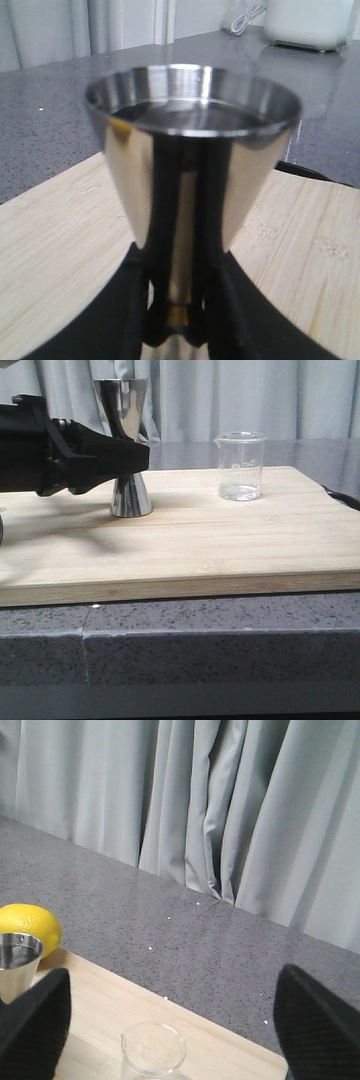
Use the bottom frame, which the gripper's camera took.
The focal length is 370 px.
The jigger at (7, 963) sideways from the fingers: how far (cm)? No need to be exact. 13 centimetres left
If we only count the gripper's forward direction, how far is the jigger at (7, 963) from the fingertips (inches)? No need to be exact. 6 inches
